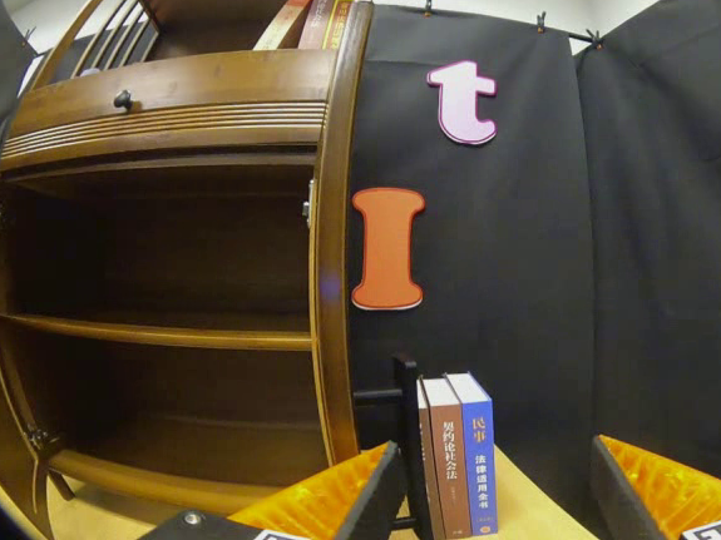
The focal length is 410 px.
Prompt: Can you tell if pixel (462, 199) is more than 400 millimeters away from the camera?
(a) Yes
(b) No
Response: (a)

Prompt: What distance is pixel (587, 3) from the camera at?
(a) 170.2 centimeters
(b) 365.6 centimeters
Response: (a)

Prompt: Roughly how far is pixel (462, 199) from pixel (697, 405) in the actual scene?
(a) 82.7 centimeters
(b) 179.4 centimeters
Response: (a)

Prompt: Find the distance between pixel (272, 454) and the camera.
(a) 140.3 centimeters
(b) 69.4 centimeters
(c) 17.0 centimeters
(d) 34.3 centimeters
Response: (b)

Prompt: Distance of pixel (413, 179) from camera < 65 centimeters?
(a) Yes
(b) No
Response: (b)

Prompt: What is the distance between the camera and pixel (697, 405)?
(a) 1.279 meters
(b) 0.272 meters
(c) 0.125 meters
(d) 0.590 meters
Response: (d)

